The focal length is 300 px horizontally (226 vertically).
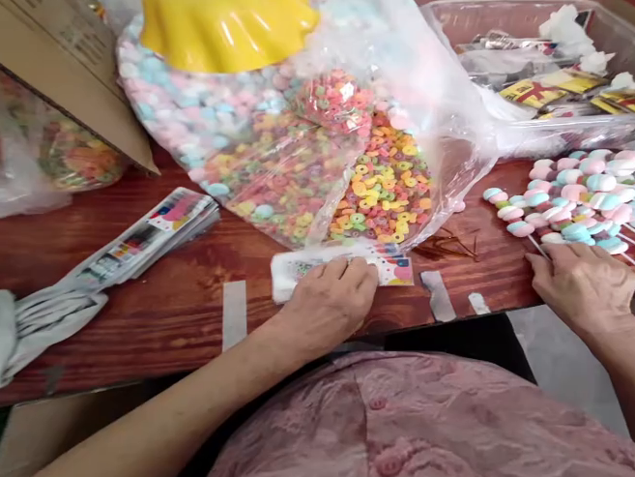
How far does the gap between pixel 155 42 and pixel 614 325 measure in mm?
701

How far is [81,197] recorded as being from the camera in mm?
516

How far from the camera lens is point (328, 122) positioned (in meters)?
0.372

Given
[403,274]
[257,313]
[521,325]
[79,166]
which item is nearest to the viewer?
[403,274]

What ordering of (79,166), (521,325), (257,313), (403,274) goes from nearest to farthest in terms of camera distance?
(403,274) < (257,313) < (79,166) < (521,325)

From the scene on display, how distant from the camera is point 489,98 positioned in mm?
416

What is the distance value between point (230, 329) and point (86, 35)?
0.541m

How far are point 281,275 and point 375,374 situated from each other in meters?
0.170

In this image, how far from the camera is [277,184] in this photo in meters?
0.420

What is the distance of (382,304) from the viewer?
1.190ft

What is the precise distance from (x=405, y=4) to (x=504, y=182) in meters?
0.388

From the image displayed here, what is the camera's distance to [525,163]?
0.409m

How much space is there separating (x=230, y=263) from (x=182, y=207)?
11.8 centimetres

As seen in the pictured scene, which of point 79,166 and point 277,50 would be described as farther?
point 79,166

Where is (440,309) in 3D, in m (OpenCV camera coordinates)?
(0.140, 0.106, 0.341)

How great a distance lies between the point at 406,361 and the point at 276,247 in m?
0.224

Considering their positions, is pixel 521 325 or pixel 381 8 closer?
pixel 381 8

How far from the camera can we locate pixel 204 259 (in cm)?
43.0

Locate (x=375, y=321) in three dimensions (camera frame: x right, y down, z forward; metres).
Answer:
(0.067, 0.120, 0.354)

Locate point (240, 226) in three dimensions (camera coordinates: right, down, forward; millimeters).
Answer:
(-98, -24, 437)

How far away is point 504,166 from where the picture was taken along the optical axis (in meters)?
0.409

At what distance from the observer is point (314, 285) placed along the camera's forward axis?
12.10 inches

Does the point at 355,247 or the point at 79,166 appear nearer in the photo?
the point at 355,247
